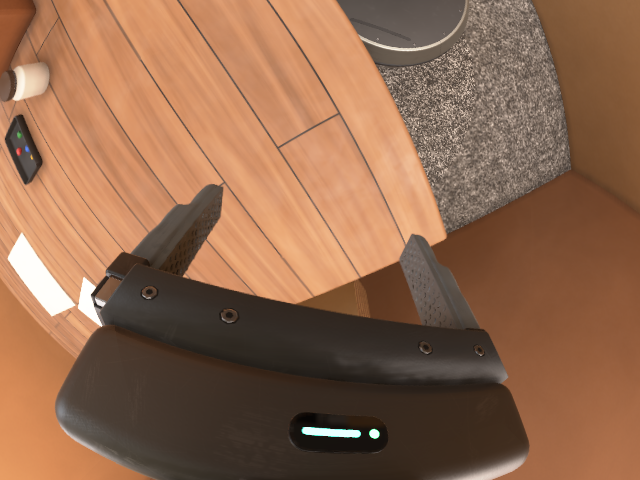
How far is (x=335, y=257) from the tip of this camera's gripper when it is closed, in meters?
0.272

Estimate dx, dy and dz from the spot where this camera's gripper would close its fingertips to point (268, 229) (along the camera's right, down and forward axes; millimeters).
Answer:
(-75, -7, 241)

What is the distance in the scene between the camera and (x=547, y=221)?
92.1 cm

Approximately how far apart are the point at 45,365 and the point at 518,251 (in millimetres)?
2214

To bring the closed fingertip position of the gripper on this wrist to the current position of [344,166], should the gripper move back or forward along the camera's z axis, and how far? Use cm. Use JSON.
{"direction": "forward", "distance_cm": 18.9}

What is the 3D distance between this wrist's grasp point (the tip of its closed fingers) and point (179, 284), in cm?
10.0

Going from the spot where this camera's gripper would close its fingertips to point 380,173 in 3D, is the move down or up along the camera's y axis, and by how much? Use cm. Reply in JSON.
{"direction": "up", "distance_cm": 8.0}

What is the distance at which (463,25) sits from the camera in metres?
0.583

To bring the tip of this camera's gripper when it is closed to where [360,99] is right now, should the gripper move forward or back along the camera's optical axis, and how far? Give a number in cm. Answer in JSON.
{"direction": "forward", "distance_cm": 14.2}

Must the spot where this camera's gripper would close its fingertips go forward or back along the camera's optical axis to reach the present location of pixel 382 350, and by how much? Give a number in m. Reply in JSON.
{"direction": "back", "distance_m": 0.092}

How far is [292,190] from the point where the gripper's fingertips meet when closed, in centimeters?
21.9

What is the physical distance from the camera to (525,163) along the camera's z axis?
1.039 meters

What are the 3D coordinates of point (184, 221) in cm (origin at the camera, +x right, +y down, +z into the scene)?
(-5.6, -0.8, 10.2)

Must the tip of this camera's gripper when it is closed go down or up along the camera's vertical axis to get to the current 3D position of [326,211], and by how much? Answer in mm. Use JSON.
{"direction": "up", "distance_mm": 31}

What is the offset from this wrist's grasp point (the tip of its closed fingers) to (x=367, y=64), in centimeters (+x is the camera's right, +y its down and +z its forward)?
(5.8, -20.0, 11.8)

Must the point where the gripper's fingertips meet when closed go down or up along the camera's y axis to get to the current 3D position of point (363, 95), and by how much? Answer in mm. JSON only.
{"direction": "up", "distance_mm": 166}

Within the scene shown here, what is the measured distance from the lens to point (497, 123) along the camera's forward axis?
0.951m

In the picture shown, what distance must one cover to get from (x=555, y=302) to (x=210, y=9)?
3.833 ft

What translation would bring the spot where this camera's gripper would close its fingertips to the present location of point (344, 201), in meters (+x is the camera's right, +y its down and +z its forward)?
(0.035, -0.044, 0.217)

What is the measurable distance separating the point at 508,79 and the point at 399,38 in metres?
0.649
